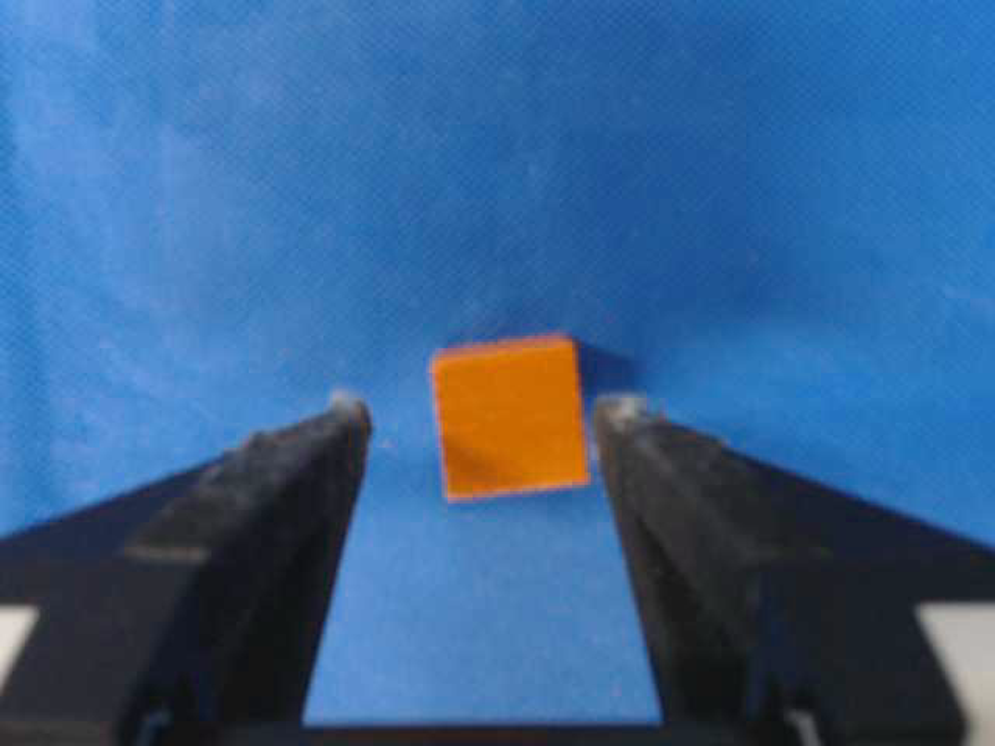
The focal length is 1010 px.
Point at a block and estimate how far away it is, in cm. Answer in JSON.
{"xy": [509, 407], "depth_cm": 17.5}
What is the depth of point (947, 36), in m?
0.196
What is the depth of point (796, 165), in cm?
19.8
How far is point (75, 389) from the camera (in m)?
0.201
